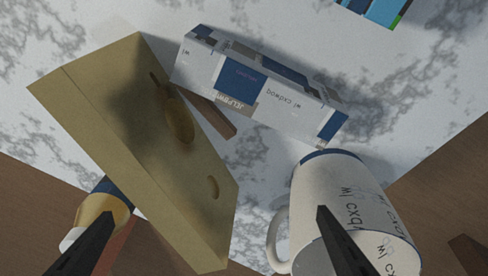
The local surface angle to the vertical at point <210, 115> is 90°.
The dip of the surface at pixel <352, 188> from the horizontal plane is 87°.
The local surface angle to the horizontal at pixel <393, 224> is 89°.
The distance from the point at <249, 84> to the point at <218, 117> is 7 cm.
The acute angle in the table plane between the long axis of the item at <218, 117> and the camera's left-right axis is 51°.
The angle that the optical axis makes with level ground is 58°.
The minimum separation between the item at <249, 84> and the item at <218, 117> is 1 cm.
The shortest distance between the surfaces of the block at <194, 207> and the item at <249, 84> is 2 cm.
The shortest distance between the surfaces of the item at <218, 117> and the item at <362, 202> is 7 cm.
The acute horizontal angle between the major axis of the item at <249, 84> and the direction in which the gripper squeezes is 25°.
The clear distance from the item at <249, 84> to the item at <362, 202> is 3 cm.
